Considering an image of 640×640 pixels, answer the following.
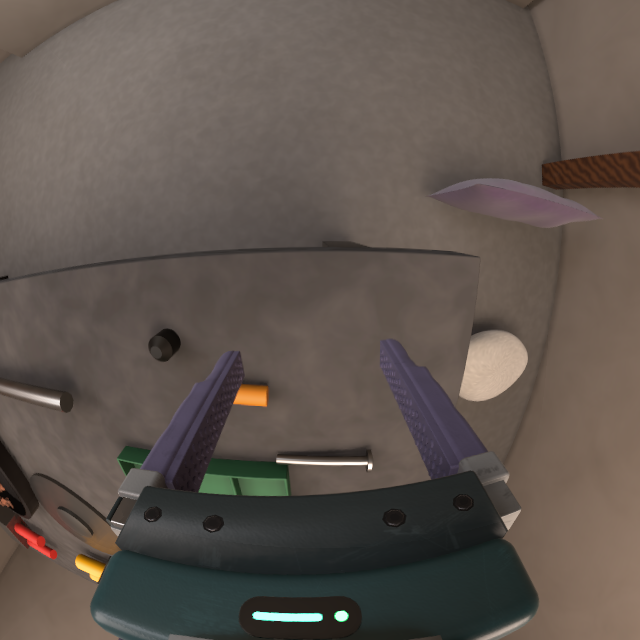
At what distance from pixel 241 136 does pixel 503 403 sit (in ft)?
5.468

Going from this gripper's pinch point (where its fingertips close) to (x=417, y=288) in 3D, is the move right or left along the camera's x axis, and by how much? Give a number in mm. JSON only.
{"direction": "right", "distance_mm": 92}

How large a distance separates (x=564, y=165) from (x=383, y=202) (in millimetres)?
810

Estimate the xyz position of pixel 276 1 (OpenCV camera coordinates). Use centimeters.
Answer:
(-17.7, -129.8, 65.6)

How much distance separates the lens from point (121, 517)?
0.051 m

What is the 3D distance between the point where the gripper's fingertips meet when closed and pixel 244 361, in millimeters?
119

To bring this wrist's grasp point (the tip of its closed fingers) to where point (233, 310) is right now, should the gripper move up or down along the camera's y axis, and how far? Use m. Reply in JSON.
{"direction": "up", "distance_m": 0.031}

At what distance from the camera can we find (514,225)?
0.975m

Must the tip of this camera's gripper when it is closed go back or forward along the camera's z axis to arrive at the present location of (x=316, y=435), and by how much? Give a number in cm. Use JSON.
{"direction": "forward", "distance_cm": 12.7}

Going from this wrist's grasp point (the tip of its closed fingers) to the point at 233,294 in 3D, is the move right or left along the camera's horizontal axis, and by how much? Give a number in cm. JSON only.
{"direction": "left", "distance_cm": 7.0}

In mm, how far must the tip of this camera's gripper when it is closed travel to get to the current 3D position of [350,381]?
119

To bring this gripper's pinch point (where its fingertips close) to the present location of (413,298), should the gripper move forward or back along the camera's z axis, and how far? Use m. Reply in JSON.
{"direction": "forward", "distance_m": 0.085}

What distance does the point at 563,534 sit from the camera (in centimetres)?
74.9

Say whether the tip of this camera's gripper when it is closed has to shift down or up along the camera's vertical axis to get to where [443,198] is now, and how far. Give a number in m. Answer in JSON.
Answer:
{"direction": "up", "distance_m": 0.404}

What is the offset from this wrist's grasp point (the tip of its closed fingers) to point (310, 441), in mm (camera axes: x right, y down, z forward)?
(-5, 109, 130)

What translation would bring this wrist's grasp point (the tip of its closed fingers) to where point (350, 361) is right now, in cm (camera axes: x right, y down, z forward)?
(3.4, 1.6, 10.1)

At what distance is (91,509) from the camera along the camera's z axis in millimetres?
347

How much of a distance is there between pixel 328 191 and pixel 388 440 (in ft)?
2.818

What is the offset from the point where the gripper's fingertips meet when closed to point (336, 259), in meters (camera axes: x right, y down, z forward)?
(0.019, -0.073, 0.073)

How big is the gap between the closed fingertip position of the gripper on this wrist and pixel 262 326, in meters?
0.101
